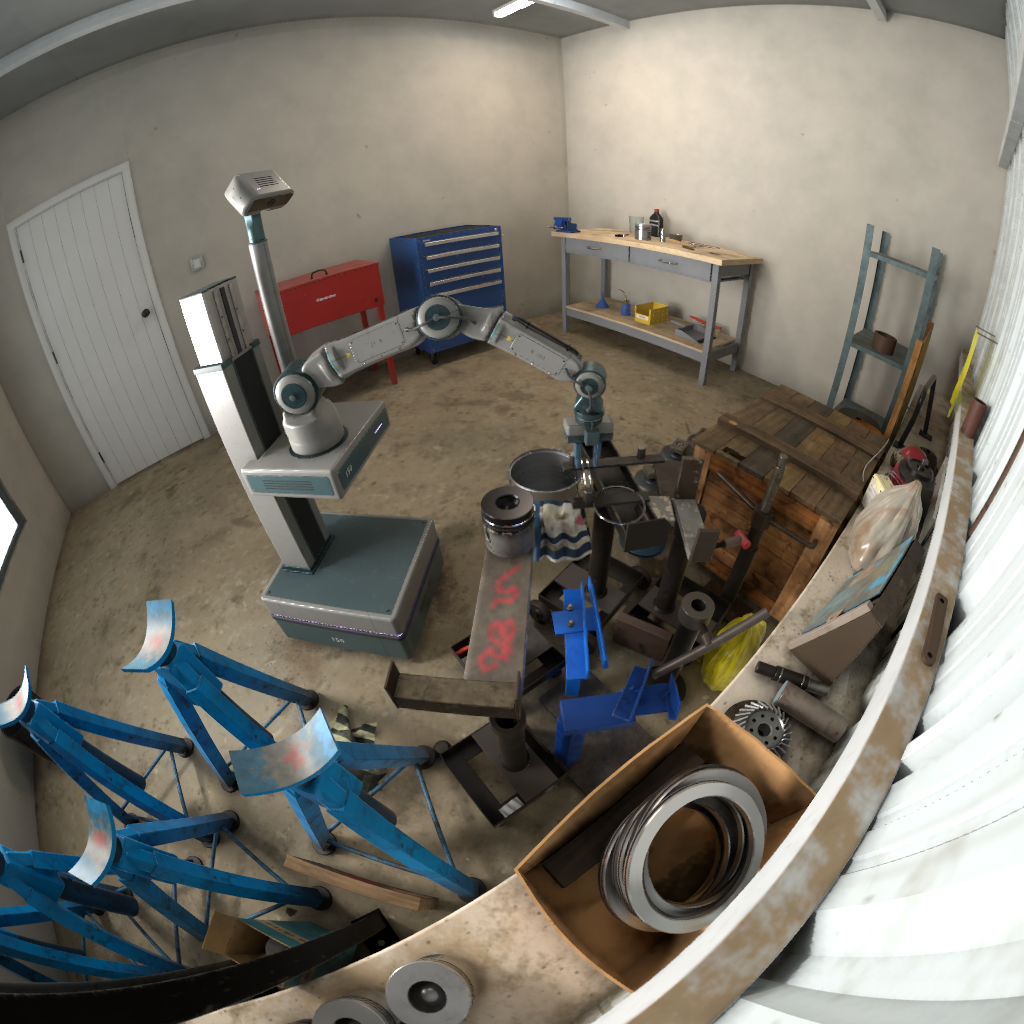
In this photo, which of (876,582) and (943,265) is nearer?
(876,582)

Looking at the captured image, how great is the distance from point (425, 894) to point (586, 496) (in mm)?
1074

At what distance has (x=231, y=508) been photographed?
202.0cm

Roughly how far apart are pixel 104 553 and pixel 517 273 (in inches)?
149.00

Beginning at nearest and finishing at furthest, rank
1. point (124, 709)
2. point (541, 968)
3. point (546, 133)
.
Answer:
1. point (541, 968)
2. point (124, 709)
3. point (546, 133)

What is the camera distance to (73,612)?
1.473 m

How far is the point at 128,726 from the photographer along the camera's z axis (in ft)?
2.730

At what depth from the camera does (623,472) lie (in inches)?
45.30

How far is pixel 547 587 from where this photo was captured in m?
1.437

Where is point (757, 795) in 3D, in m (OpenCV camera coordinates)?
(0.321, 0.371, 0.441)

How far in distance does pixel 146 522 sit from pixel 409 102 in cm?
328.8

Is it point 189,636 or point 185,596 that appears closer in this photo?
point 189,636

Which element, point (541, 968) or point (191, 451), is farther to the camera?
point (191, 451)

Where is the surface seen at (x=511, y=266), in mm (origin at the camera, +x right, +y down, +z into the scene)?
(-4, -2139, 3495)

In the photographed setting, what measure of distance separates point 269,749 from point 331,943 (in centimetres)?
40.5

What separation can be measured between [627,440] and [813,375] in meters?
1.581

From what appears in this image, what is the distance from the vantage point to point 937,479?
1098 millimetres

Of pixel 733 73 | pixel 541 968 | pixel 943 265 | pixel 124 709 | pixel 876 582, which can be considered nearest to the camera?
pixel 541 968

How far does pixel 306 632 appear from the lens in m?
1.330

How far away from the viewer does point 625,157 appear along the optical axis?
8.894 ft

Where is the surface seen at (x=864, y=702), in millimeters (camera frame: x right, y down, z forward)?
(702, 379, 638)

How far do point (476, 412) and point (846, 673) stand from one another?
2.251 metres

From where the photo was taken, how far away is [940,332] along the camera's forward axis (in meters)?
1.579
